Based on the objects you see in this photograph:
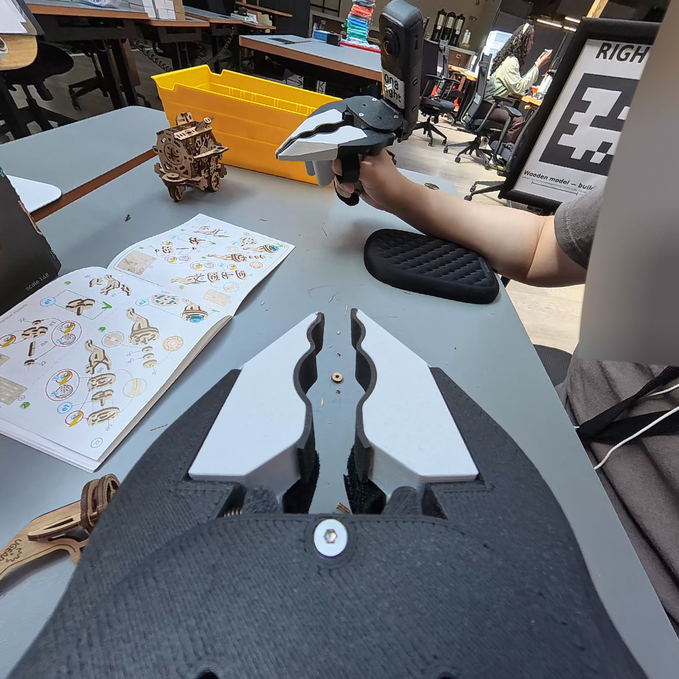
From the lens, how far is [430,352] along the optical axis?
295mm

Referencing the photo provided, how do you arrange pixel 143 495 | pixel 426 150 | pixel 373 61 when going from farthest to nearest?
1. pixel 426 150
2. pixel 373 61
3. pixel 143 495

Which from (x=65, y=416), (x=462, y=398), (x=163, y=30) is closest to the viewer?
(x=462, y=398)

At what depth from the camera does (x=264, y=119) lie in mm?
451

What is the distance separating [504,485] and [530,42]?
5.356 m

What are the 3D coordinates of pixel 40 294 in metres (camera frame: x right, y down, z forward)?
(-0.247, -0.038, 0.235)

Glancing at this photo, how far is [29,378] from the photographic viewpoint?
0.198 meters

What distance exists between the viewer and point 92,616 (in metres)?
0.042

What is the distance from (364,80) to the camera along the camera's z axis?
142.0cm

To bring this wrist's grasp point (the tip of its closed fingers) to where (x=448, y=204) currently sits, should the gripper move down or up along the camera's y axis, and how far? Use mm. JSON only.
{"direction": "up", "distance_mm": 183}

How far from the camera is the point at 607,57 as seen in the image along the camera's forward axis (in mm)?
524

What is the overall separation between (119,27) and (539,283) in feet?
9.898

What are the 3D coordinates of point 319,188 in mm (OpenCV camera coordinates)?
(-36, -277, 522)

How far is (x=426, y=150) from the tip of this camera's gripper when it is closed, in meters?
4.622

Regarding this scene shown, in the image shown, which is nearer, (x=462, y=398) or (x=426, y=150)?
(x=462, y=398)

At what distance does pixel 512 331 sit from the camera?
13.49 inches

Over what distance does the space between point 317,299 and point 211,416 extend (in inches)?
9.81

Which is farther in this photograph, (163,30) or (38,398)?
(163,30)

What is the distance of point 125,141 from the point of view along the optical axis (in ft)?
1.652

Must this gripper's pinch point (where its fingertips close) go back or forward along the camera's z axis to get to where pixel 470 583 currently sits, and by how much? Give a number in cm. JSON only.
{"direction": "back", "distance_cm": 10.8}

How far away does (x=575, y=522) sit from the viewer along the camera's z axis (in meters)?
0.205

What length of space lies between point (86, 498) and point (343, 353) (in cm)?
19.6

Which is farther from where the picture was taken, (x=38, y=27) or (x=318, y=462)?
(x=38, y=27)

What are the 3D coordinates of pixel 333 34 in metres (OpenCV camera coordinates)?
(-0.047, -2.449, 2.287)

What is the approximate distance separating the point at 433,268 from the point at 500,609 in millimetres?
368

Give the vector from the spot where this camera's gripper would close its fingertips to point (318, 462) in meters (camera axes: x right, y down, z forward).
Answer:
(-0.015, 0.101, 0.049)

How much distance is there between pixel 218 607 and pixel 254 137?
1.919ft
